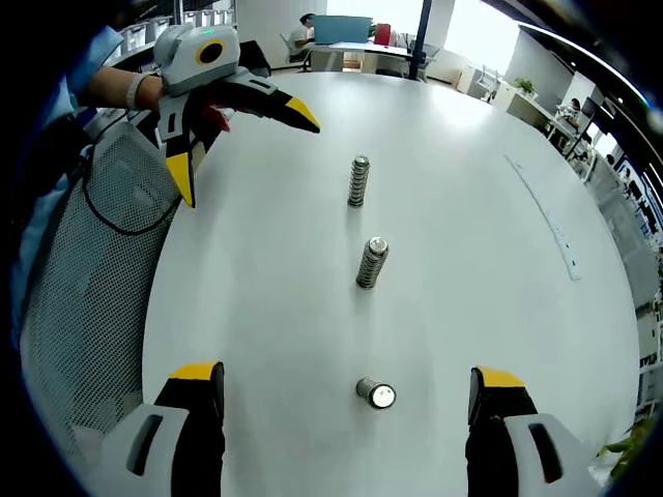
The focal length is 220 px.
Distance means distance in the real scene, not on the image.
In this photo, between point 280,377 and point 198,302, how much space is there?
0.332 feet

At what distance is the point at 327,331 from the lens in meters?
0.168

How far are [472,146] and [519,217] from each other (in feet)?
0.585

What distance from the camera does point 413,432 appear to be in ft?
0.426

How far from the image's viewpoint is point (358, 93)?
0.404 m

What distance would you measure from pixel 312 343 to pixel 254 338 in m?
0.048

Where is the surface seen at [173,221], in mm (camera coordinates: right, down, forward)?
(-207, -53, 211)

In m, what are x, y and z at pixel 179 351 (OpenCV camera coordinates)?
(-0.145, 0.079, 0.147)

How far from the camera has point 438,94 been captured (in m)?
0.479

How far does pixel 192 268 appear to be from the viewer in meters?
0.185

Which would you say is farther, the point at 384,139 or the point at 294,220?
the point at 384,139

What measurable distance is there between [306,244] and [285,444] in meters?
0.176

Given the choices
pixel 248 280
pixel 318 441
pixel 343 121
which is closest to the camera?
pixel 318 441

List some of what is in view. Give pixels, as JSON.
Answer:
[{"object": "mesh chair", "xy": [93, 311]}]

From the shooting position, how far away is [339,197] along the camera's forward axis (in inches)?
9.19

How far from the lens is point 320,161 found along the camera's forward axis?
26.2cm

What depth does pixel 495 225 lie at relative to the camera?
233 millimetres

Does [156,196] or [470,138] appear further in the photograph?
[470,138]
